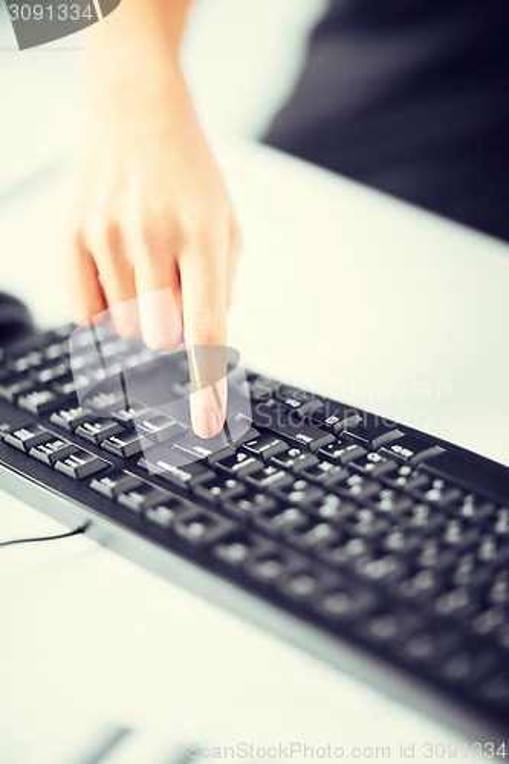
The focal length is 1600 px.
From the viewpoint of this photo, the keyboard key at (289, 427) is 816 mm away.
